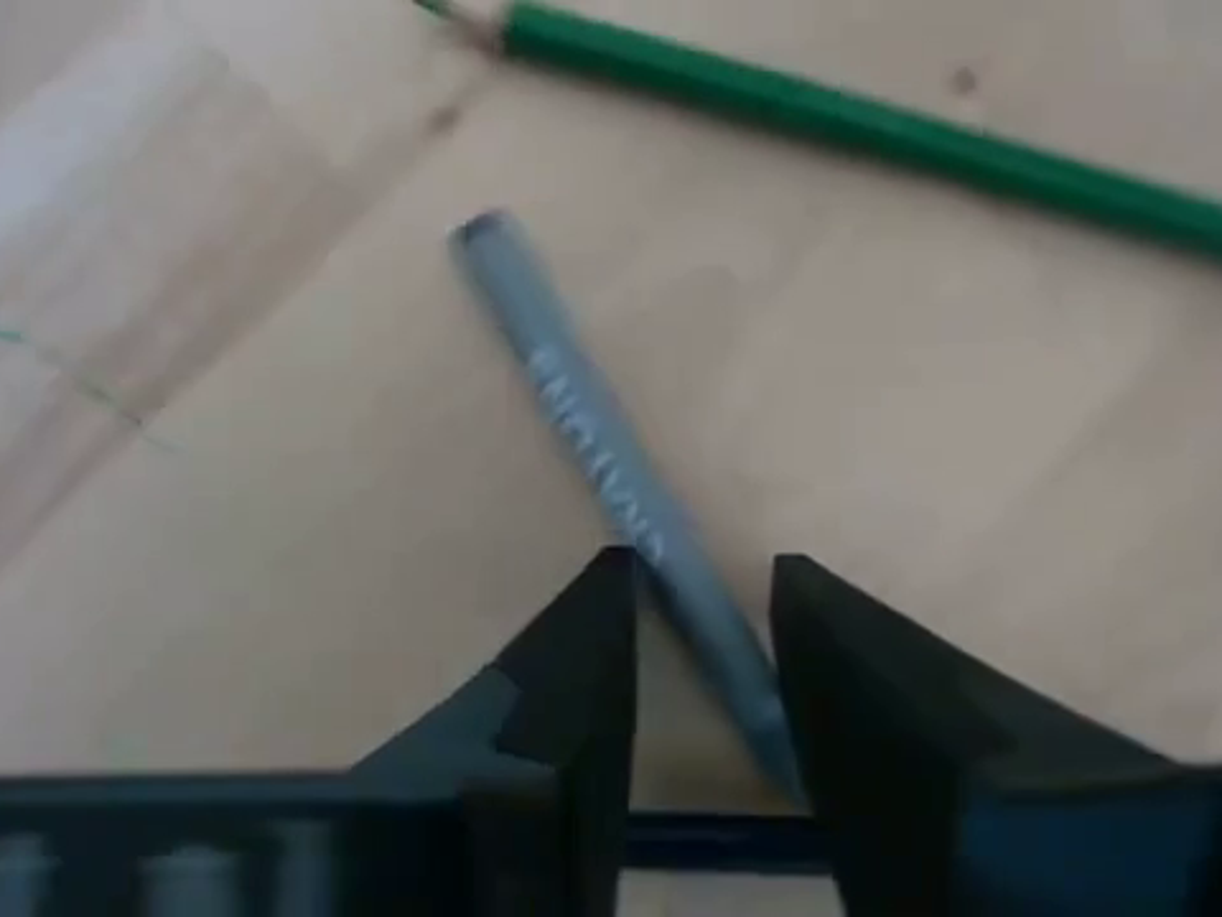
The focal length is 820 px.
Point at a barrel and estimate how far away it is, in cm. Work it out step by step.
Position in the image: (675, 592)
Endpoints: (473, 218), (798, 774)
Size in the image = sqrt((798 - 473)^2 + (774 - 218)^2) = 644 px
Physical size ≈ 7.7 cm
Distance = focal length * physical size / size in the image = 820 * 7.7 / 644 = 9.8 cm
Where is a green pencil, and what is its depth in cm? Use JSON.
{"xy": [968, 159], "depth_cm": 10.3}
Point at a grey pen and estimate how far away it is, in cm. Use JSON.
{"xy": [563, 383], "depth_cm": 9.8}
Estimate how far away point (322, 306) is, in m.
0.101
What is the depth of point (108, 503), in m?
0.097
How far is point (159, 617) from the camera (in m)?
0.096
